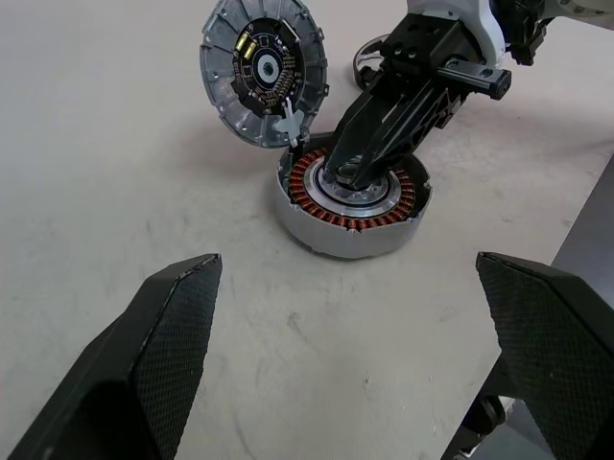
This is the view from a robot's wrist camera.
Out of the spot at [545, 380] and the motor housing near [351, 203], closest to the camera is the spot at [545, 380].
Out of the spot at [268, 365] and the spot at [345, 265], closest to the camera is the spot at [268, 365].
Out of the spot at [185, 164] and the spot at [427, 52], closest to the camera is the spot at [427, 52].
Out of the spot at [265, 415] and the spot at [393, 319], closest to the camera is the spot at [265, 415].
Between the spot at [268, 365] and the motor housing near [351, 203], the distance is nine centimetres.
